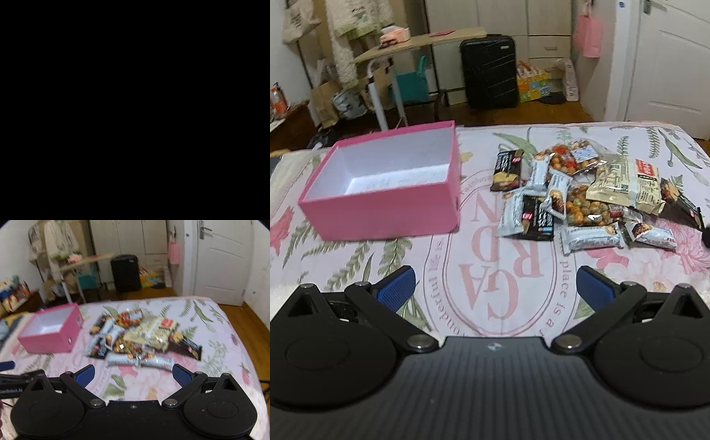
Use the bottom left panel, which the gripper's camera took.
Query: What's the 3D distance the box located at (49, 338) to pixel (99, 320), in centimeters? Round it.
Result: Approximately 24 centimetres.
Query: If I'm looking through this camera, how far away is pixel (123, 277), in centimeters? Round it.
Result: I'd say 160 centimetres.
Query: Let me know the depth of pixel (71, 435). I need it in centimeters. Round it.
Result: Its depth is about 3 centimetres.
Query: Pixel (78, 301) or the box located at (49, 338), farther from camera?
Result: Pixel (78, 301) is deeper.
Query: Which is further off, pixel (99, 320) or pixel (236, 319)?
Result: Pixel (236, 319), by depth.
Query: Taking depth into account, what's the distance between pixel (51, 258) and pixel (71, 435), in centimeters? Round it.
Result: The distance is about 170 centimetres.
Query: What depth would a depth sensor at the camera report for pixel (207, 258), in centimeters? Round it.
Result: About 100 centimetres.
